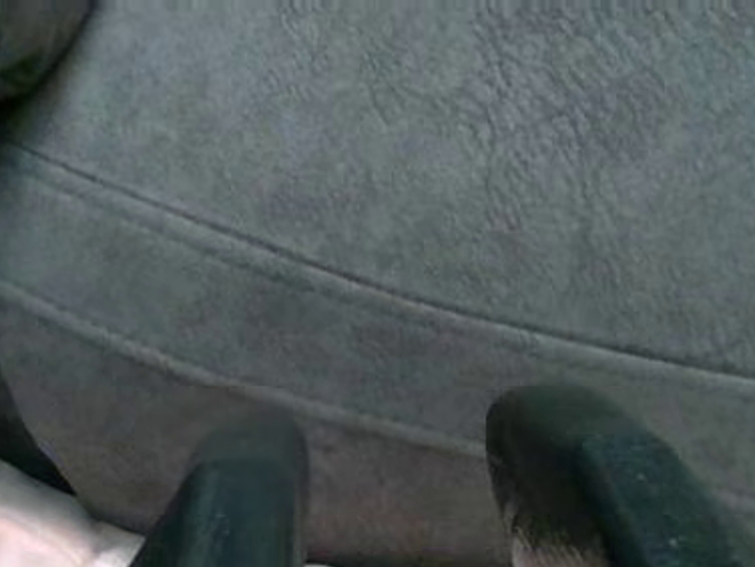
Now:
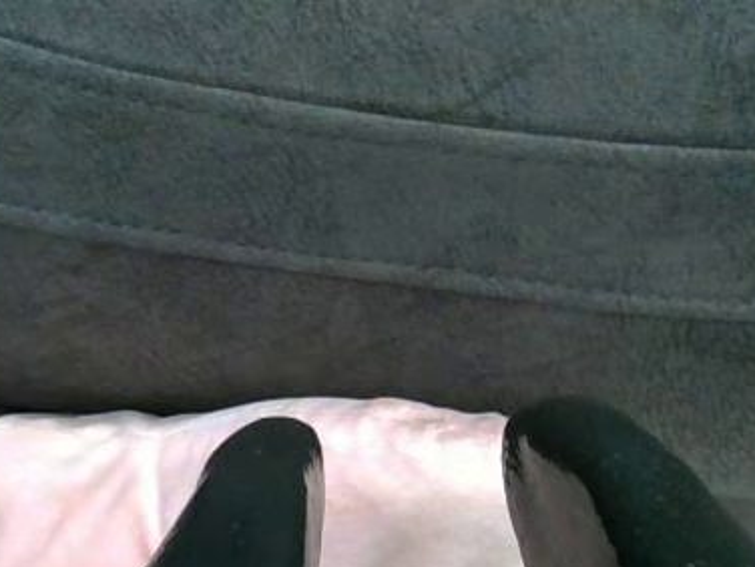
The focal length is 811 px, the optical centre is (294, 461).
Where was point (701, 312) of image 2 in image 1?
out of view
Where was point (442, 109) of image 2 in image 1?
[690, 356]
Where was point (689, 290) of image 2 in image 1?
out of view
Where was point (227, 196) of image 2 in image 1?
[484, 404]
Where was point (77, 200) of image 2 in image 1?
[349, 395]
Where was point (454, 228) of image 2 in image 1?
[679, 446]
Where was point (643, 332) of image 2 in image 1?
out of view
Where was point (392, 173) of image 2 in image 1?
[634, 400]
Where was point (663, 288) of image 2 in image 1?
out of view
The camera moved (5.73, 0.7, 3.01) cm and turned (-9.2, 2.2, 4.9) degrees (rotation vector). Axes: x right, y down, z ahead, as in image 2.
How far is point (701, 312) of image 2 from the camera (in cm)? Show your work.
Match in image 1: out of view, so can't triangulate
Depth by eye ~ 20.3 cm
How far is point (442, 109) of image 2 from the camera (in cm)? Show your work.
Match in image 1: (690, 356)
Lens distortion: small
Corrected for the turn = (690, 356) rotated by (9.2, -2.2, -4.9) degrees = (650, 189)
Disparity in x = 650 - 442 = 208 px
Pixels from centre = 650 - 294 = 356 px
Depth = (focal length * move right - pixels from centre * move ahead) / disparity = (811 * 5.73 - 356 * 3.01) / 208 = (4647.03 - 1071.56) / 208 = 3575.47 / 208 = 17.2 cm
